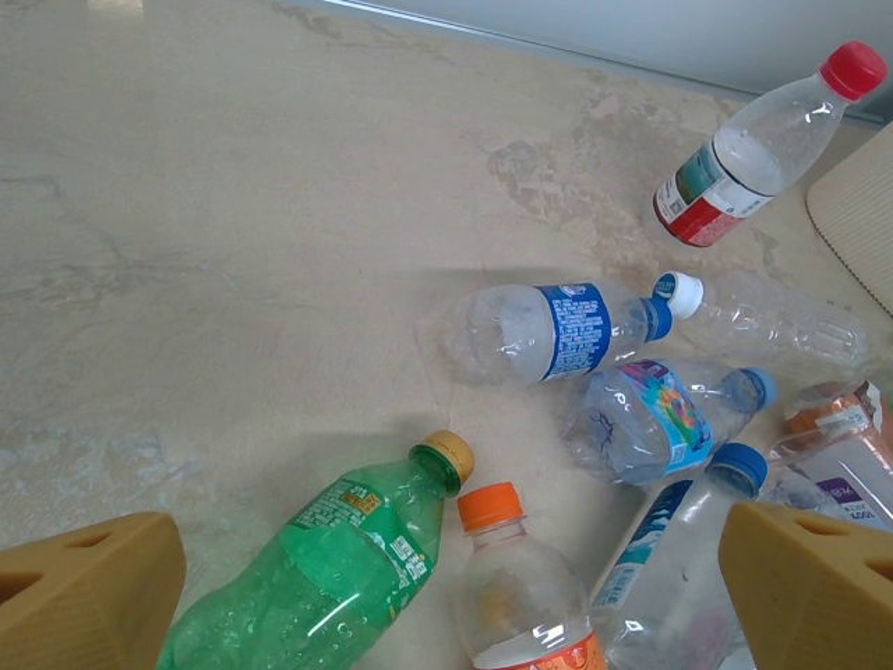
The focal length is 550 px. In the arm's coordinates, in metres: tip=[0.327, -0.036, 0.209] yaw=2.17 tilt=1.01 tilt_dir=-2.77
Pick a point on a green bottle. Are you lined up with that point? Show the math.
Green bottle: at (345, 566)
Where the gripper would land if lowered vertically: (322, 587)
Offset right in the picture ≈ 0.007 m
Offset up in the picture ≈ 0.007 m
Picture right, in the arm's axes = (cos(yaw), sin(yaw)) = (cos(2.17), sin(2.17)) = (-0.564, 0.826)
Picture up, in the arm's axes = (-sin(yaw), cos(yaw)) = (-0.826, -0.564)
Move = offset right × picture right + offset up × picture up = 0.007 × (-0.564, 0.826) + 0.007 × (-0.826, -0.564) = (-0.010, 0.002) m
Target = tip + move = (0.327, -0.036) + (-0.010, 0.002) = (0.317, -0.034) m
Distance to move = √((-0.010)² + 0.002²) = 0.010 m
Lined up (within 0.02 m)? 0.010 < 0.02, so yes
